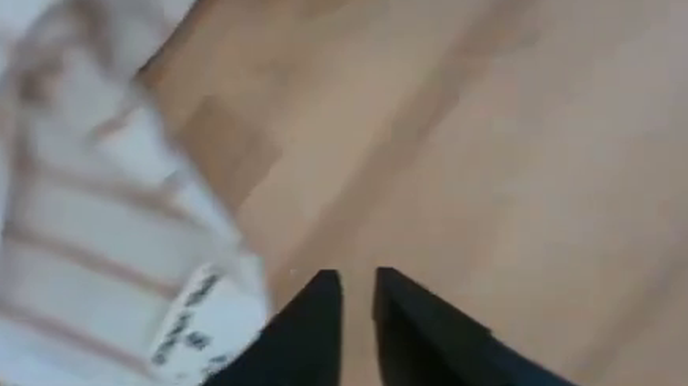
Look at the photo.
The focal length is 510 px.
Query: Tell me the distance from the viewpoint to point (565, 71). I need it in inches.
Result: 8.3
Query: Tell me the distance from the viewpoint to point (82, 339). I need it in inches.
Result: 7.9
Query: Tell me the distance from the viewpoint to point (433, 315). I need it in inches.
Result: 3.2
